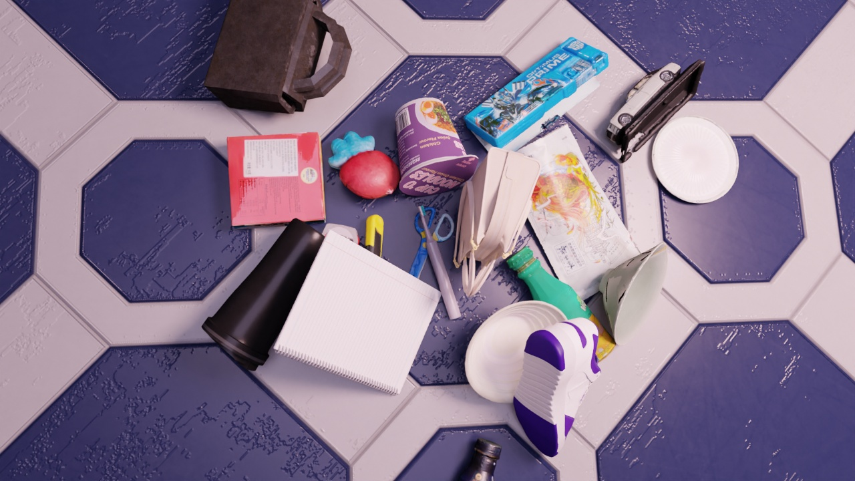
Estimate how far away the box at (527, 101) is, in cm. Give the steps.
Edge pixels: (478, 141), (599, 50)
Real span across the view ~ 25.4 cm
Span in pixels = sqrt((599 - 478)**2 + (141 - 50)**2) = 151 px
Focal length ~ 610 px
Depth = focal length * real span / span in pixels = 610 * 25.4 / 151 = 102.6 cm
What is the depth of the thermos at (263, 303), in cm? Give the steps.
Edge pixels: (324, 236), (225, 351)
Real span across the view ~ 22.4 cm
Span in pixels = sqrt((324 - 225)**2 + (351 - 236)**2) = 152 px
Depth = focal length * real span / span in pixels = 610 * 22.4 / 152 = 89.9 cm
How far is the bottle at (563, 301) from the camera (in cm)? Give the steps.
Edge pixels: (512, 255), (612, 350)
Real span across the view ~ 21.9 cm
Span in pixels = sqrt((612 - 512)**2 + (350 - 255)**2) = 138 px
Depth = focal length * real span / span in pixels = 610 * 21.9 / 138 = 96.8 cm
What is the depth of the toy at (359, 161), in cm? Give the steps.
Edge pixels: (337, 138), (385, 196)
Real span across the view ~ 12.0 cm
Span in pixels = sqrt((385 - 337)**2 + (196 - 138)**2) = 75 px
Depth = focal length * real span / span in pixels = 610 * 12.0 / 75 = 97.6 cm
